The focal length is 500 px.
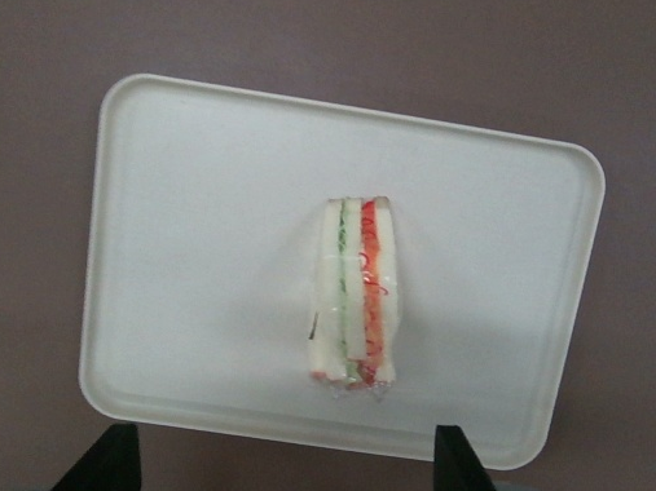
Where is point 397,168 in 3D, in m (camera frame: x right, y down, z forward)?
(0.053, -0.058, 0.383)

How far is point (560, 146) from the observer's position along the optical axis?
0.382 m

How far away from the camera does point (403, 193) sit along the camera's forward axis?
385mm

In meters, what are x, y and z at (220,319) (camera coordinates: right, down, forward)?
(-0.085, 0.059, 0.393)

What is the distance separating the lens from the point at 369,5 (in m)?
0.372

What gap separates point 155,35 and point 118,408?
0.944ft

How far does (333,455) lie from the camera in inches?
16.02

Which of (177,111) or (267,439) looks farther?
(267,439)

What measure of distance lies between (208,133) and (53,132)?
0.116 m

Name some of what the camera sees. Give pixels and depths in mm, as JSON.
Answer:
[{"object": "sandwich", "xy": [353, 292], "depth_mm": 328}, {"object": "tray", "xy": [194, 225], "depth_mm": 385}]

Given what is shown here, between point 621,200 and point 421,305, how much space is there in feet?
0.574

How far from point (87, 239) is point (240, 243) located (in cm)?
11.8

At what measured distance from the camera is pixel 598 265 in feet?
1.293

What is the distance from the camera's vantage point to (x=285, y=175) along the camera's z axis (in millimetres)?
382

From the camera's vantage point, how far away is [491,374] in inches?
15.80

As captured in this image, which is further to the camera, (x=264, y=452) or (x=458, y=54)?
(x=264, y=452)

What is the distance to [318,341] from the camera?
13.14 inches

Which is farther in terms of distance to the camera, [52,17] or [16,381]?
[16,381]
